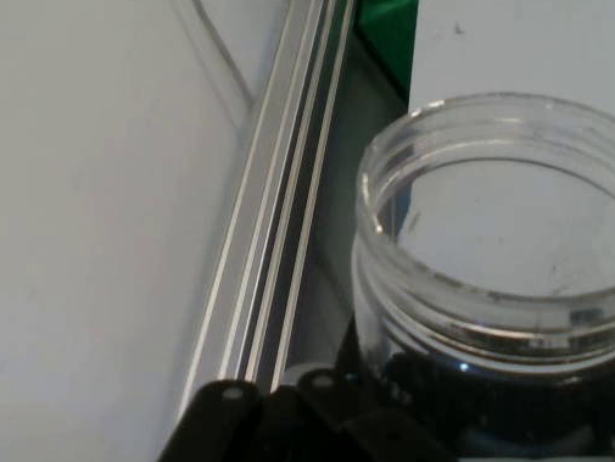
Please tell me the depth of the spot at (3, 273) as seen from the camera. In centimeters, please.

49.4 centimeters

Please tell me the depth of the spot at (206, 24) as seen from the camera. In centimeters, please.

73.8 centimeters

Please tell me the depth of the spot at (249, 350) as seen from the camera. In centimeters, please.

53.7 centimeters

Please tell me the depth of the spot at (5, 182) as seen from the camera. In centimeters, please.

51.3 centimeters

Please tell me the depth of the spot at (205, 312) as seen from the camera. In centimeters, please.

57.7 centimeters

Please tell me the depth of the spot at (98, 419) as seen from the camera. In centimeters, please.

52.4 centimeters

